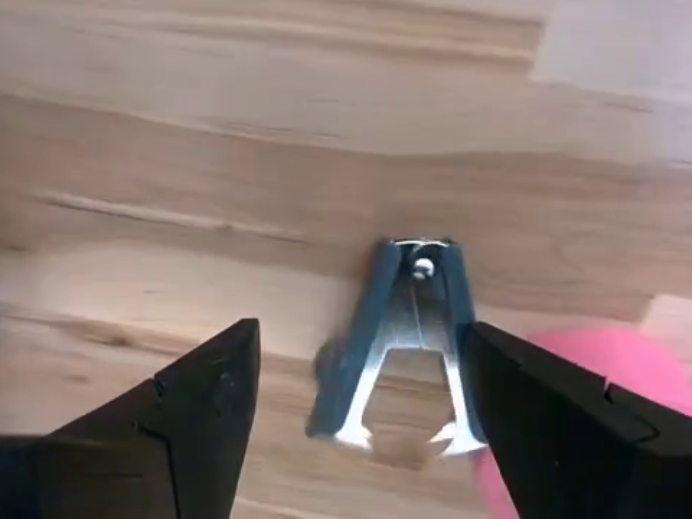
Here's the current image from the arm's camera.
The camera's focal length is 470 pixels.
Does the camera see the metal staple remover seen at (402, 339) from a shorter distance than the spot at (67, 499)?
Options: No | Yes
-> No
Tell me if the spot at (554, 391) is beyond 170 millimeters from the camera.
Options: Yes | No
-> No
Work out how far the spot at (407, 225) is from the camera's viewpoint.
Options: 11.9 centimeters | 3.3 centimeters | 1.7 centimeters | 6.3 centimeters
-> 11.9 centimeters
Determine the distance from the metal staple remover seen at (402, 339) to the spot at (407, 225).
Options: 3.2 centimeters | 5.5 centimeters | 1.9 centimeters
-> 3.2 centimeters
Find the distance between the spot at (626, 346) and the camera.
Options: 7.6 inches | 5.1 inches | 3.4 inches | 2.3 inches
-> 5.1 inches
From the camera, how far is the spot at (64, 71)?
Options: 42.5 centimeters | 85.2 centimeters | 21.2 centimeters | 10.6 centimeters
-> 10.6 centimeters
